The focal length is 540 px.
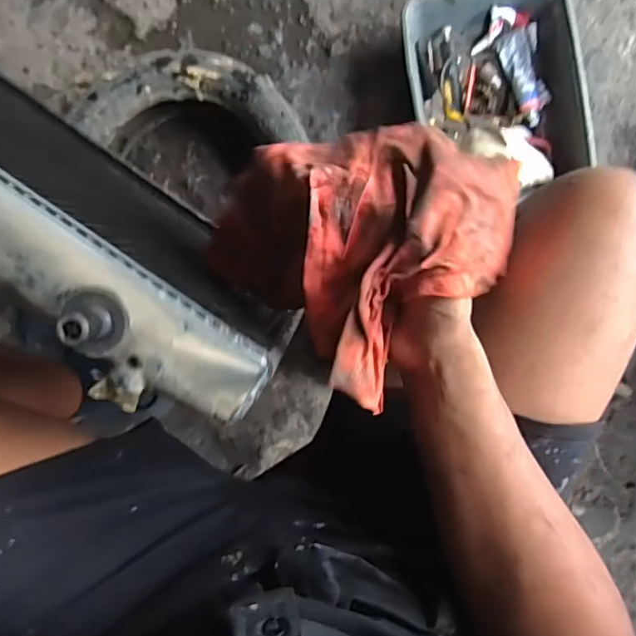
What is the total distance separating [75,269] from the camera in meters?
0.269

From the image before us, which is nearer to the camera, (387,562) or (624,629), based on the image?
(624,629)

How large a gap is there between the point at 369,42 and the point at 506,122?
250 millimetres

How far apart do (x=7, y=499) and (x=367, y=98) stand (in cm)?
78.6

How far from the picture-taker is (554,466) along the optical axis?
0.406 m

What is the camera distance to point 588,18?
834mm

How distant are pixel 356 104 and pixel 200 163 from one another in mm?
274

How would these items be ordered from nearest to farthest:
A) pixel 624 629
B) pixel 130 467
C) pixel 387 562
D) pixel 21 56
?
pixel 624 629, pixel 387 562, pixel 130 467, pixel 21 56

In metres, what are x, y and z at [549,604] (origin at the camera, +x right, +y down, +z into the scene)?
(0.146, 0.182, 0.320)

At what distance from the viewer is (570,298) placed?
0.402 meters

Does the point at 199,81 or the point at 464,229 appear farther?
the point at 199,81

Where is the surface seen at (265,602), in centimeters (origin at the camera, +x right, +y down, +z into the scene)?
(-3.3, 18.2, 33.0)

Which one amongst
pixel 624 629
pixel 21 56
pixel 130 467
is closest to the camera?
pixel 624 629

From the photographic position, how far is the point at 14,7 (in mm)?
911

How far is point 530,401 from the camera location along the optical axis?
0.404 meters

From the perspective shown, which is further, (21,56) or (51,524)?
(21,56)

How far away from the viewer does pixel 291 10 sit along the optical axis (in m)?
0.877

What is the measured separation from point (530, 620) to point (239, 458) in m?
0.615

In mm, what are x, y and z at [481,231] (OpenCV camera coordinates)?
(110, -56, 357)

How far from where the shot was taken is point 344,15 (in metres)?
0.872

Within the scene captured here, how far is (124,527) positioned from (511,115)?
775mm

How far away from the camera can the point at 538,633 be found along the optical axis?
319mm

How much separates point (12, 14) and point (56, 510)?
2.788 feet
